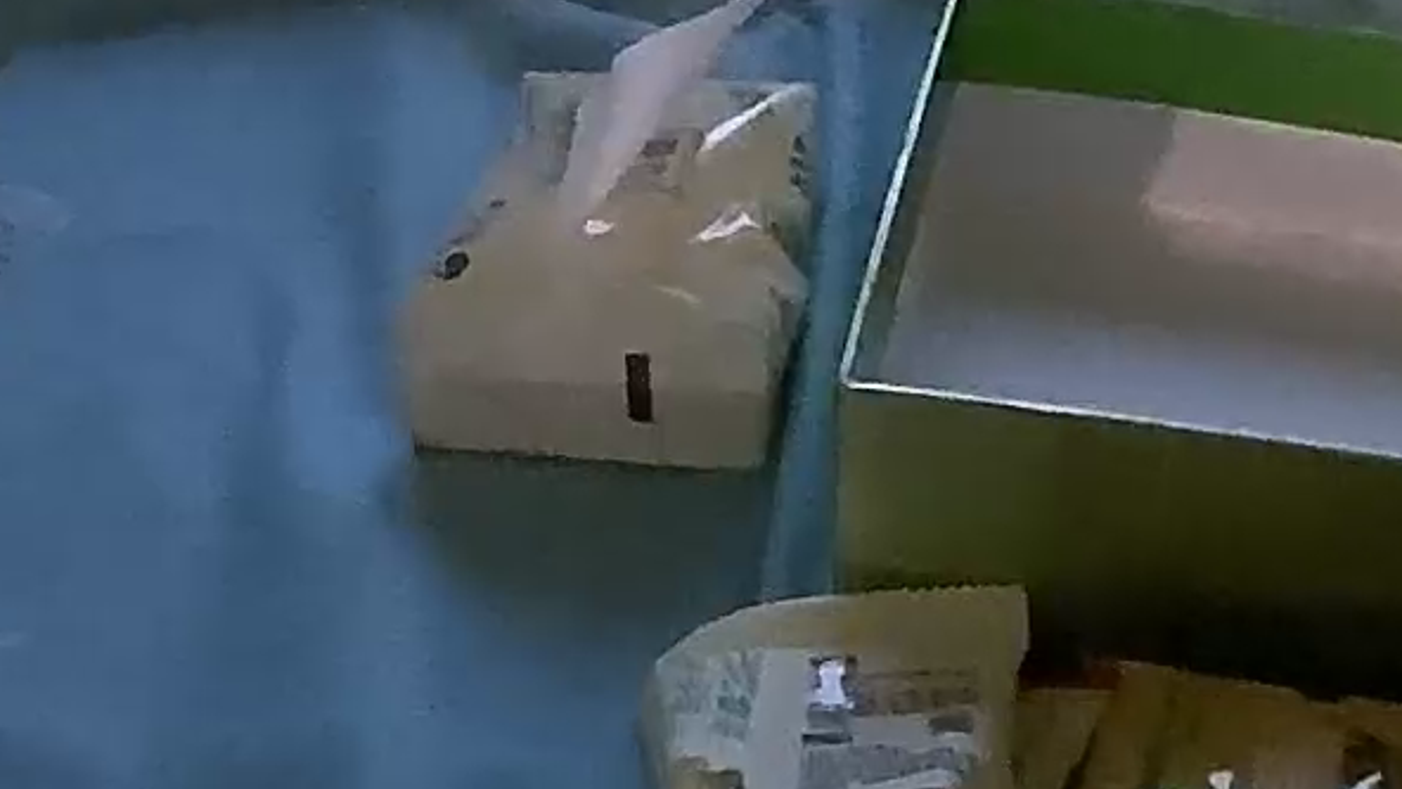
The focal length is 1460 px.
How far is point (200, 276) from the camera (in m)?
0.40
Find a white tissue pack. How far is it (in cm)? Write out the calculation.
Position in the image: (616, 299)
Edge pixels: (591, 459), (624, 51)
Apparent span = sqrt((624 - 591)^2 + (459 - 51)^2) = 409 px
Actual span ≈ 9.8 cm
Depth = focal length * actual span / apparent span = 1460 * 9.8 / 409 = 35.0 cm
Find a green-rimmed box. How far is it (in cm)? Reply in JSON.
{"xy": [1298, 354], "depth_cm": 37.4}
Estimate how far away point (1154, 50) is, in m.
0.39
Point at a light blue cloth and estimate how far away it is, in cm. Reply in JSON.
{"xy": [50, 643], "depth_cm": 30.4}
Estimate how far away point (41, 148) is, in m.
0.47
